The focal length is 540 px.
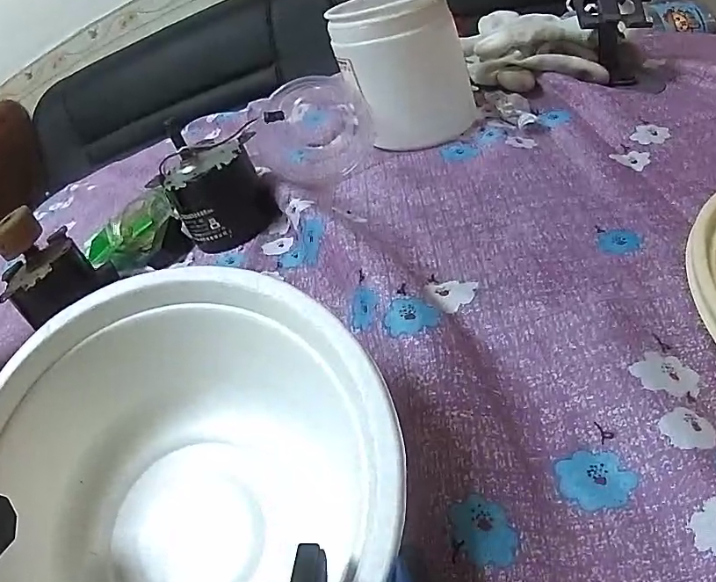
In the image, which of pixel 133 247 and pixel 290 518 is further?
pixel 133 247

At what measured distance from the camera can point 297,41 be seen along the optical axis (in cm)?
126.1

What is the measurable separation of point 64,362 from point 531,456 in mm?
169

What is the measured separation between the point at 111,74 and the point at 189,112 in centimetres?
30.5

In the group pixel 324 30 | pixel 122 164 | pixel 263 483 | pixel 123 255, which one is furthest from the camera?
pixel 324 30

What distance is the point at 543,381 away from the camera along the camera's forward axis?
190 mm

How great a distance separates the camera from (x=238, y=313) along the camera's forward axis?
17.6 centimetres

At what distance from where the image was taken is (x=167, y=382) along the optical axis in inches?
7.35

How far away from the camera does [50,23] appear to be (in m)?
1.435

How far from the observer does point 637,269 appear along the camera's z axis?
0.725 feet

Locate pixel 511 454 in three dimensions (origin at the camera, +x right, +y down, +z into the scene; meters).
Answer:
(0.052, 0.053, 0.169)

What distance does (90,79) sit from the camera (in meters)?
1.401

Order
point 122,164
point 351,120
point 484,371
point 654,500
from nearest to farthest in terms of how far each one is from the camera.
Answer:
point 654,500, point 484,371, point 351,120, point 122,164

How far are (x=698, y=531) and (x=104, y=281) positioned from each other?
35.7 cm

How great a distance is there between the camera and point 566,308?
0.703ft

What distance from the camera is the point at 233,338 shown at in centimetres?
17.9

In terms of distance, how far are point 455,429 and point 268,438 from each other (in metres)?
0.065

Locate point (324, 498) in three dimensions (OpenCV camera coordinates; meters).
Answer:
(-0.010, 0.063, 0.157)

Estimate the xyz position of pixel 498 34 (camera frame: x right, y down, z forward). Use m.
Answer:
(0.115, -0.222, 0.410)

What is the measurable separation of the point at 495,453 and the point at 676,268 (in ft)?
0.417

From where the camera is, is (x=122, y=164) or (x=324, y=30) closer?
(x=122, y=164)

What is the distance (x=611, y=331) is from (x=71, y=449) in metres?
0.213

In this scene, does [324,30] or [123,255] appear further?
[324,30]
